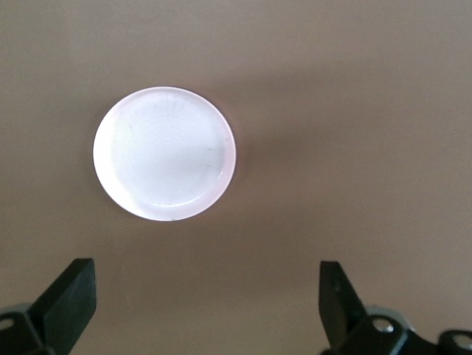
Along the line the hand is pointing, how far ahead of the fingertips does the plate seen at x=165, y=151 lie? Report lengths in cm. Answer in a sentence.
To be level with the plate, the gripper must still advance 35.6 centimeters.
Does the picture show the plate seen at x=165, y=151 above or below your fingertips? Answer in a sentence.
The plate seen at x=165, y=151 appears above the fingertips in the picture.
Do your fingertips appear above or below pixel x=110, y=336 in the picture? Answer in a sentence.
In the picture, the fingertips are above pixel x=110, y=336.
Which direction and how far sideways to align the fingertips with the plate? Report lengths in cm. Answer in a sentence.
Measured sideways from the fingers, the position of the plate is 8.2 centimeters to the left.
